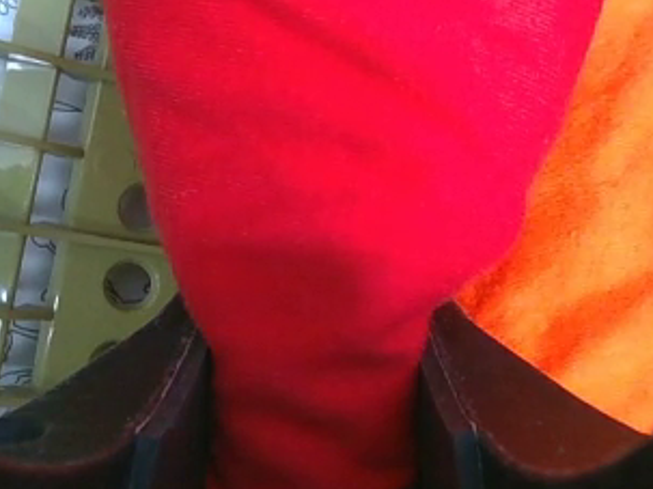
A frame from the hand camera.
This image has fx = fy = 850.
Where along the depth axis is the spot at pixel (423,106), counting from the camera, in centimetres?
around 9 cm

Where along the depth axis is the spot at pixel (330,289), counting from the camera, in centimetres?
around 9 cm

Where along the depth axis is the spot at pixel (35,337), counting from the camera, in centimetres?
around 16 cm

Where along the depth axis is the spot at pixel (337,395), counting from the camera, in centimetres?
around 10 cm

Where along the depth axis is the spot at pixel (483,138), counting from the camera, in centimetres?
around 9 cm

